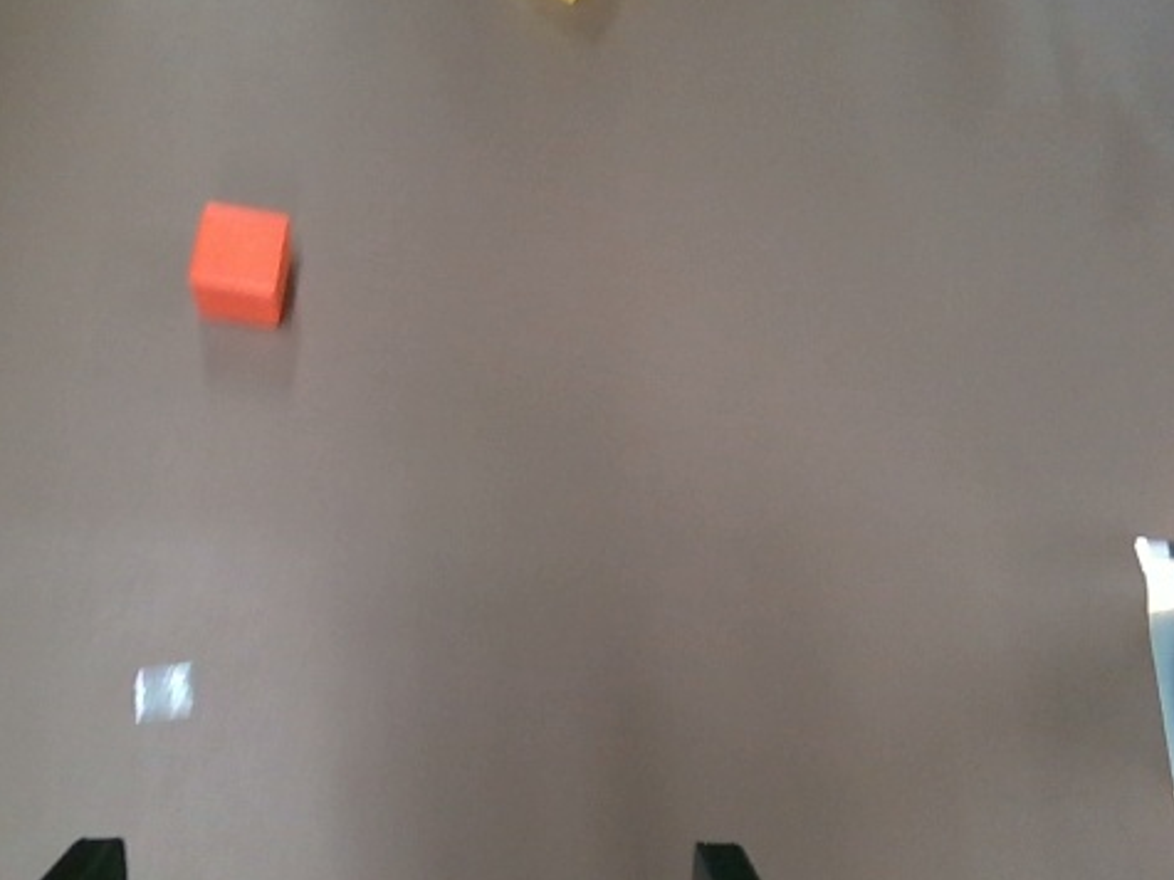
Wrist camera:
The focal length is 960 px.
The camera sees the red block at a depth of 21.9in.
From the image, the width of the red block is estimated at 2.1in.
